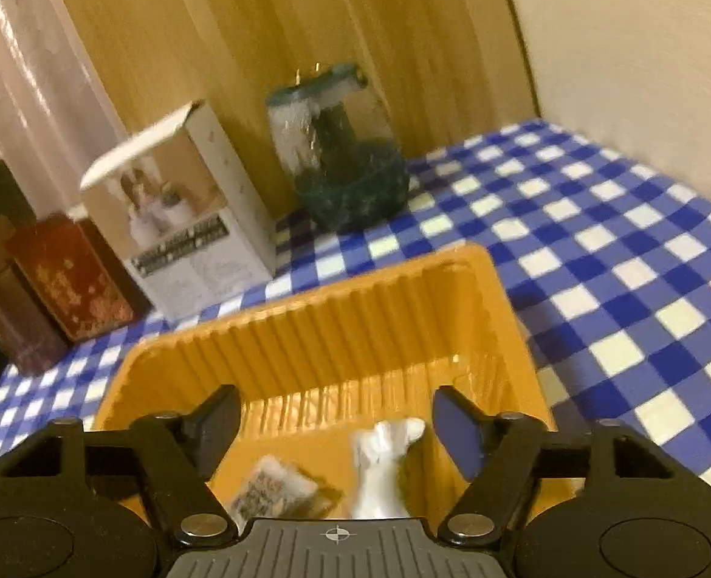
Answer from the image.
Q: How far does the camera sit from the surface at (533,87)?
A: 21 in
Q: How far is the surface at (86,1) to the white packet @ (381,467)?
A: 22 in
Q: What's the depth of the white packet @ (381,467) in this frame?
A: 9 in
